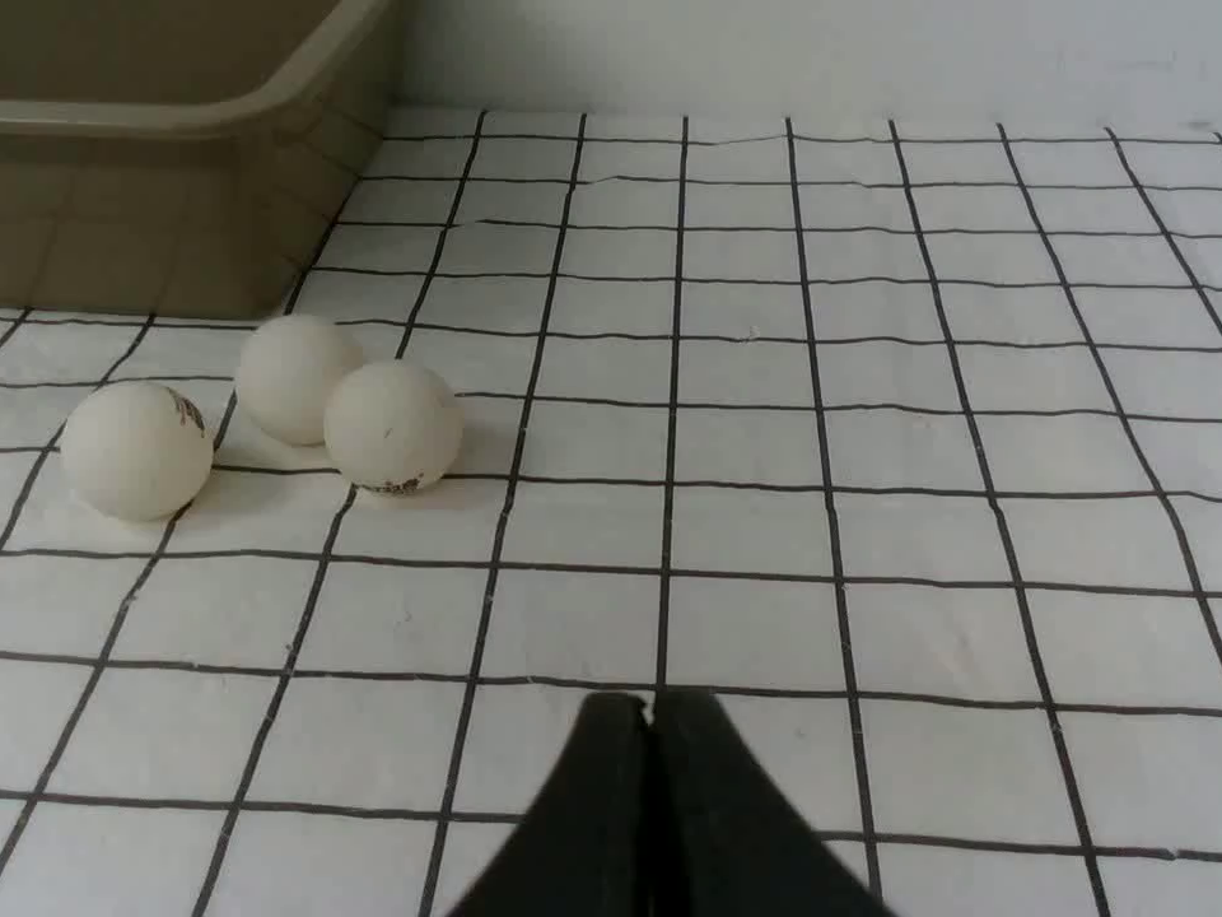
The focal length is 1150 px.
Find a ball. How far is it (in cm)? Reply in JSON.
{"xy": [136, 447], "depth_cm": 32.2}
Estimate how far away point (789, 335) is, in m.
0.41
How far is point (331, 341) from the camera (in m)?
0.35
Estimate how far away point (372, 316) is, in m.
0.42
